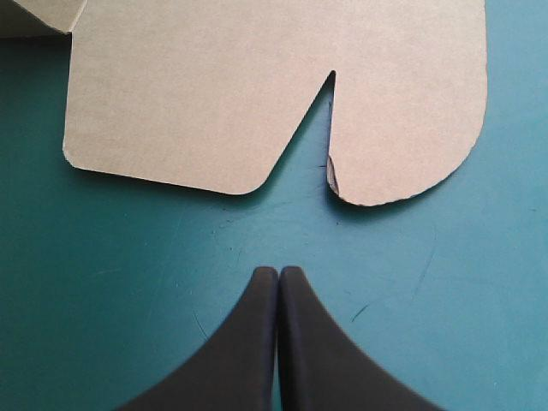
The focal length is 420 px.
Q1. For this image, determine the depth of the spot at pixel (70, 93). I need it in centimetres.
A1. 27.9 cm

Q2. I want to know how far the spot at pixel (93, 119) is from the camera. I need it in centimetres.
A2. 27.0 cm

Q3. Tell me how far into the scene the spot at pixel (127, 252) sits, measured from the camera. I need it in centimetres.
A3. 23.7 cm

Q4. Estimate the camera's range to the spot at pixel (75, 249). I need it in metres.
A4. 0.238 m

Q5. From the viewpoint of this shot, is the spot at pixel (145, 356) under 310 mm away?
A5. Yes

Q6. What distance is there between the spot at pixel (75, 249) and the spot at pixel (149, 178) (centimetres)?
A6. 5.6 cm

